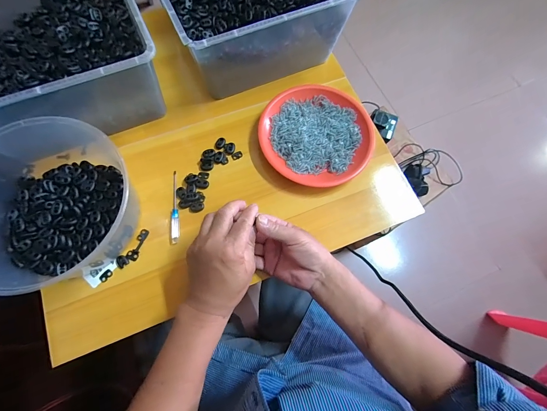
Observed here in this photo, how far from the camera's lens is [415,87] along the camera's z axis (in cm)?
176.5

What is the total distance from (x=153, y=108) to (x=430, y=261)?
94.2 cm

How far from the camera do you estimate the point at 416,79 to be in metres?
1.751

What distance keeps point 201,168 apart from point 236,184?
65 millimetres

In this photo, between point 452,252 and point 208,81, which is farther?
point 452,252

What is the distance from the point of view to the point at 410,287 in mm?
915

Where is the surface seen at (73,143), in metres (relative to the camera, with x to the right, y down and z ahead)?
(-0.332, -0.102, 0.452)

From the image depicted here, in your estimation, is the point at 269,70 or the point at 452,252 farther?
the point at 452,252

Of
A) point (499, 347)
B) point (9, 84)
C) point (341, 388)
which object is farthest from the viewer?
point (499, 347)

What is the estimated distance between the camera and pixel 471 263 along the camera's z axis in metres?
0.943

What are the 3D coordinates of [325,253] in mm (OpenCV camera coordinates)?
(71, 65, 370)

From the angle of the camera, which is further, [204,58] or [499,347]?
[499,347]

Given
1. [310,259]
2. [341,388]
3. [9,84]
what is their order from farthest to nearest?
[9,84], [341,388], [310,259]

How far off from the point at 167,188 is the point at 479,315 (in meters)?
1.036

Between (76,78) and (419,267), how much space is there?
3.329 feet

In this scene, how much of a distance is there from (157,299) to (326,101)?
43.4cm

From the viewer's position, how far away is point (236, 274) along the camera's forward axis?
32.3 cm

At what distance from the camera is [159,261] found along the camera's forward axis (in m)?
0.415

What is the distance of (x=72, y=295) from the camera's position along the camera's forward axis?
0.392 m

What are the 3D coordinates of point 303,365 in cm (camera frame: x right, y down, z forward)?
(4.7, 25.2, 42.9)

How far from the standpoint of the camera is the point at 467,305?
0.906 metres

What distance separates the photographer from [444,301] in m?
0.912

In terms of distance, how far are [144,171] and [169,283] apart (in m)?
0.190
